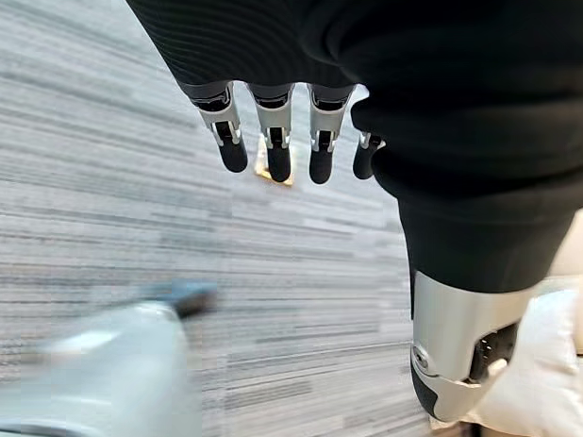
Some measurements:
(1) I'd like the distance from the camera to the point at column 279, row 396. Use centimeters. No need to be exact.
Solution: 65cm
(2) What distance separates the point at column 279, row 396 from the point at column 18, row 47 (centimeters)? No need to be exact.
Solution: 85cm
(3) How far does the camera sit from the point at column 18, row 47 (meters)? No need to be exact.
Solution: 0.55m
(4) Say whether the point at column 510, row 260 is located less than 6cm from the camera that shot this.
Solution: yes
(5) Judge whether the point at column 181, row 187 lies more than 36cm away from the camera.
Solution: yes
